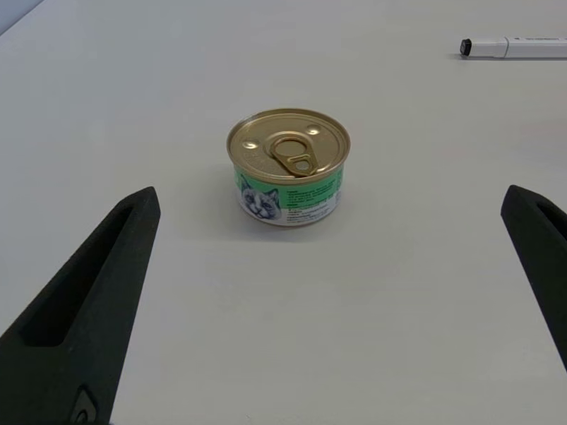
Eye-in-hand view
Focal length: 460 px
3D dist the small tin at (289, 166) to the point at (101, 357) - 16.3 centimetres
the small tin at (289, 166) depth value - 23.4 centimetres
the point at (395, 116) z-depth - 32.6 centimetres
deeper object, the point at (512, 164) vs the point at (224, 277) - The point at (512, 164)
